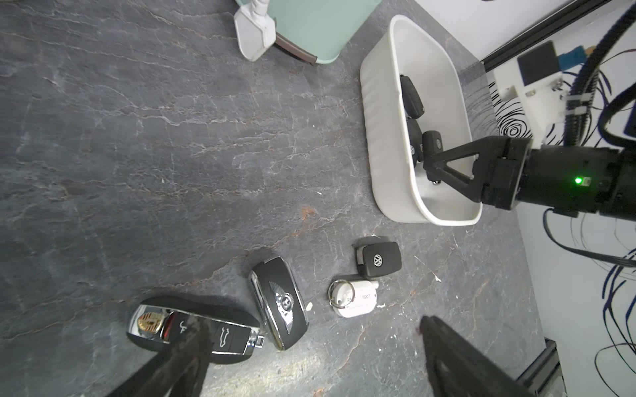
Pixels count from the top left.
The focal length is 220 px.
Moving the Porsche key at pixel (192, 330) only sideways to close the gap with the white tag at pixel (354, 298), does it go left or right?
right
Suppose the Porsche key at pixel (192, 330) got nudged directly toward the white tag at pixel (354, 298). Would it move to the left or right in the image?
right
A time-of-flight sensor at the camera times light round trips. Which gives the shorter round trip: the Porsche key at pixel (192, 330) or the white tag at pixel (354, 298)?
the Porsche key
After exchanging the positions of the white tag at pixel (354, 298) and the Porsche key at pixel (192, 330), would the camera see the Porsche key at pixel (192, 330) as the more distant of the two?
yes
